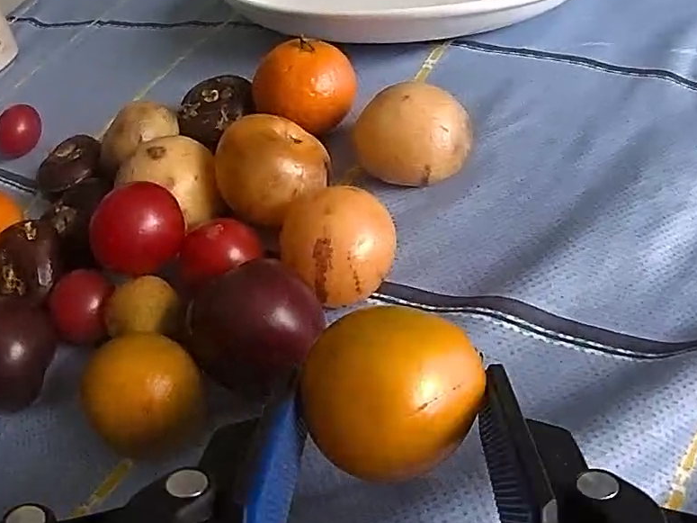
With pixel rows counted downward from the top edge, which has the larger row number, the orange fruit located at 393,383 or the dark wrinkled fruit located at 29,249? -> The orange fruit.
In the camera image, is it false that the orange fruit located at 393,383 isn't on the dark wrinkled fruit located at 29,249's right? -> Yes.
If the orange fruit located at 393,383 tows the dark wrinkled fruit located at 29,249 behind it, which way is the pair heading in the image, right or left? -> Right.
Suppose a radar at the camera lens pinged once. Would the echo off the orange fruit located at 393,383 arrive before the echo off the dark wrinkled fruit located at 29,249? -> Yes.
